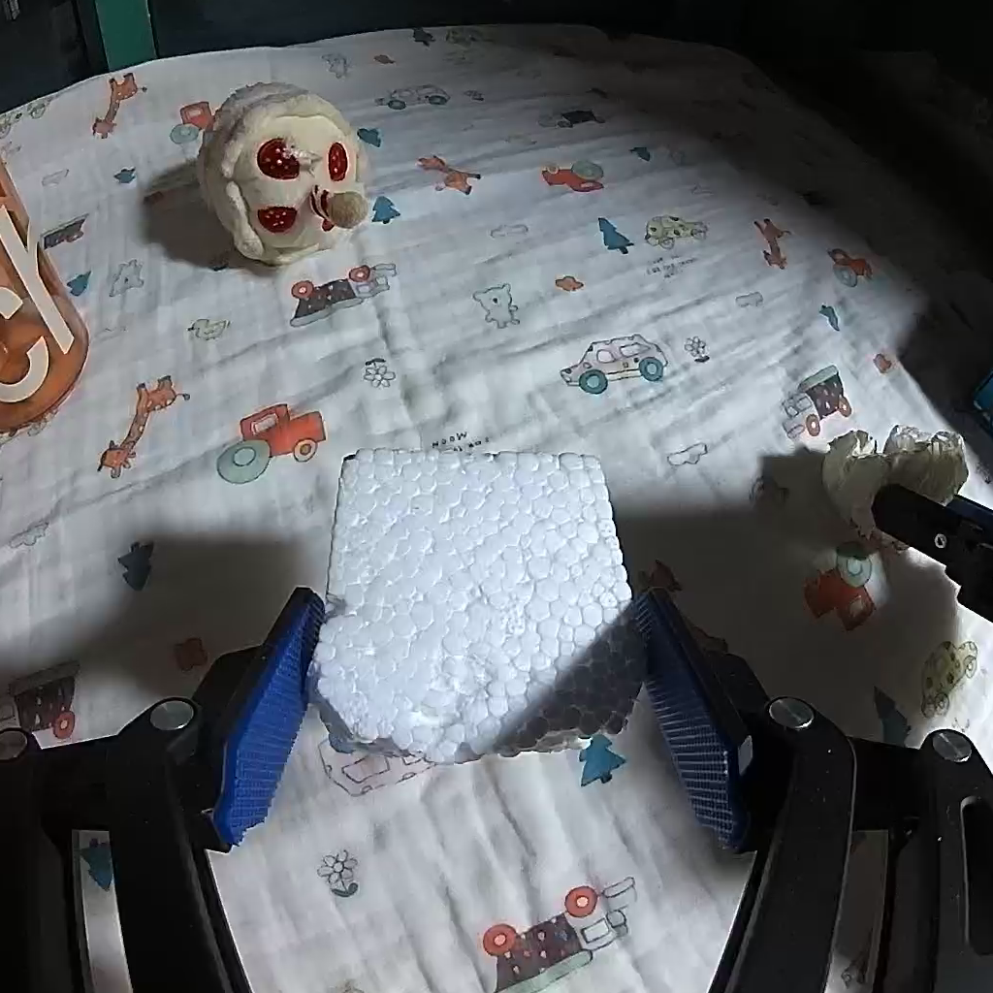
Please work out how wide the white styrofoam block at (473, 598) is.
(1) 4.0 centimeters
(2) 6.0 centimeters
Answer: 2
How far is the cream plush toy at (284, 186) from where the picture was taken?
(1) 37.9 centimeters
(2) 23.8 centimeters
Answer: 2
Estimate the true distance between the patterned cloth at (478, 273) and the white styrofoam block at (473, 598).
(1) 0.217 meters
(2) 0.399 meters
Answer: 1
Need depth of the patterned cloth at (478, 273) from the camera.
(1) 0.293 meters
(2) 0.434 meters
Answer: 1
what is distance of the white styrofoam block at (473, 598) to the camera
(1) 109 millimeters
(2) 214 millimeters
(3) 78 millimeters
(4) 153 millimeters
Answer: 1
